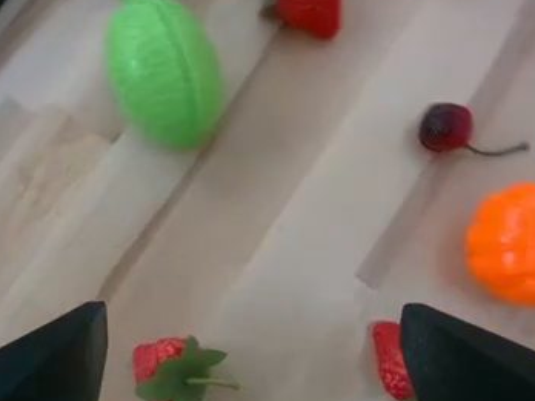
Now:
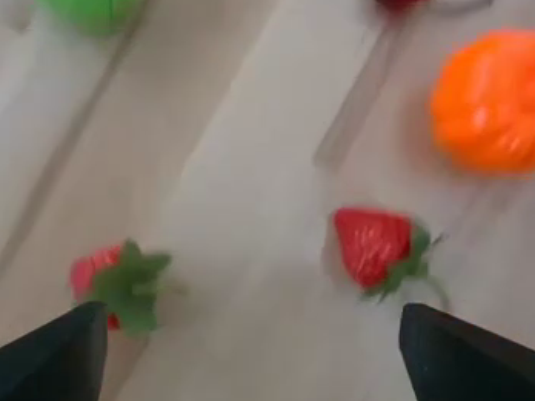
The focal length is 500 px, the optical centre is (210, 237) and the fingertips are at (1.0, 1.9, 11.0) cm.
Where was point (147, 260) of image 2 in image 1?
[204, 354]
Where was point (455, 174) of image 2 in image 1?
[487, 304]
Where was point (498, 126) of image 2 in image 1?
[526, 267]
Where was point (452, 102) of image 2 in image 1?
[485, 240]
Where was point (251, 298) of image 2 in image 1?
[292, 398]
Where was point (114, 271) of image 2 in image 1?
[175, 361]
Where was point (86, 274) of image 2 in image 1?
[150, 361]
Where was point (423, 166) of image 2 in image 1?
[457, 293]
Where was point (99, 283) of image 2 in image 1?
[160, 370]
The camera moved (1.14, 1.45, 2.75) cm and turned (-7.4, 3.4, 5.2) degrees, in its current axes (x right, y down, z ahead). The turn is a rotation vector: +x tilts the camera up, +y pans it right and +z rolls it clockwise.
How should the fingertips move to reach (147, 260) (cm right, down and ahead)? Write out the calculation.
Same point in image 1: (204, 354)
Lens distortion: small
With the camera's turn undone = (204, 354) rotated by (7.4, -3.4, -5.2) degrees = (182, 289)
Disparity in x = 182 - 147 = 35 px
Pixels from centre = 182 - 210 = -28 px
Depth = (focal length · move right - pixels from centre · move ahead) / disparity = (500 · 1.14 - (-28) · 2.75) / 35 = (570 - (-77)) / 35 = 647 / 35 = 18.5 cm
Right of the camera = (x - centre x) · depth / focal length = (147 - 210) · 18.5 / 500 = -2.3 cm
Down from the camera = (y - centre y) · depth / focal length = (260 - 237) · 18.5 / 500 = 0.9 cm
Offset = (right, down, depth) - fingertips = (-2.3, 0.9, 18.5) - (1.0, 1.9, 11.0) = (-3.3, -1.0, 7.5) cm
Would the fingertips close on that exact spot? no
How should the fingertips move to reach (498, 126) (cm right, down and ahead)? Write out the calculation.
Same point in image 1: (526, 267)
Lens distortion: small
With the camera's turn undone = (526, 267) rotated by (7.4, -3.4, -5.2) degrees = (486, 176)
Disparity in y = 176 - 126 = 50 px
Pixels from centre = 176 - 237 = -61 px
Depth = (focal length · move down - pixels from centre · move ahead) / disparity = (500 · 1.45 - (-61) · 2.75) / 50 = (725 - (-167.75)) / 50 = 892.75 / 50 = 17.9 cm
Right of the camera ≈ 10.5 cm
Down from the camera ≈ -4.0 cm
Offset = (right, down, depth) - fingertips = (10.5, -4.0, 17.9) - (1.0, 1.9, 11.0) = (9.5, -5.9, 6.9) cm
Would the fingertips close on that exact spot? no
